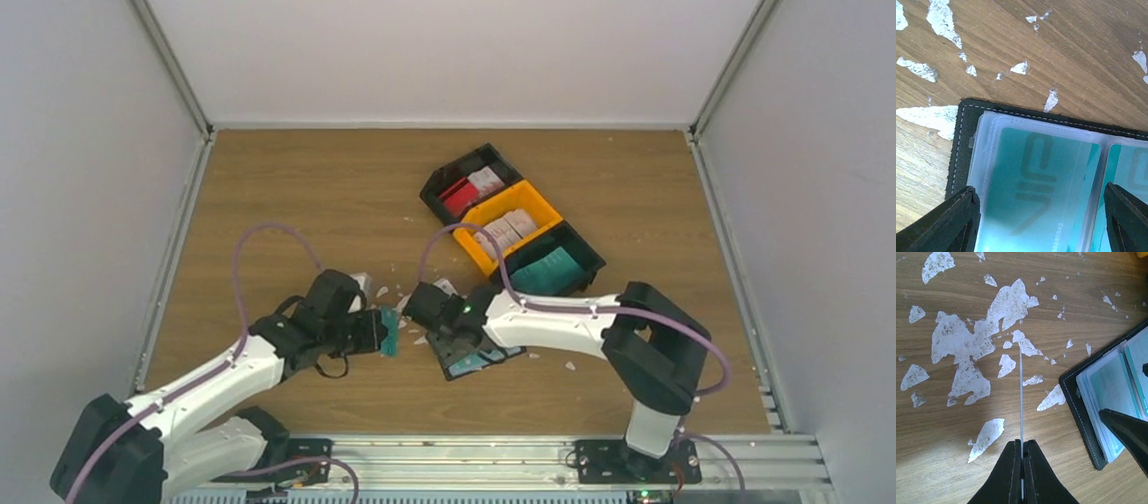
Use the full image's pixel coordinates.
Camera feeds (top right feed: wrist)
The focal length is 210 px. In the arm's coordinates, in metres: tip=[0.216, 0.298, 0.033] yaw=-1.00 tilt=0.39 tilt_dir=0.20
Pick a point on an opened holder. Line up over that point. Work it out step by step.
Opened holder: pixel (956, 157)
Where the gripper would land: (1039, 188)
Gap right in the picture ≈ -0.043 m
Gap up in the picture ≈ 0.017 m
Picture right, in the arm's axes = (cos(yaw), sin(yaw)) = (cos(-1.00), sin(-1.00)) = (0.540, -0.841)
Picture up, in the arm's axes = (-sin(yaw), cos(yaw)) = (0.841, 0.540)
Move = gap right × picture right + gap up × picture up = -0.043 × (0.540, -0.841) + 0.017 × (0.841, 0.540) = (-0.009, 0.045) m
Goal = tip + move = (0.216, 0.298) + (-0.009, 0.045) = (0.207, 0.343) m
Distance to move = √((-0.009)² + 0.045²) = 0.046 m
Lined up already (within 0.02 m)? 0.046 ≥ 0.02, so no
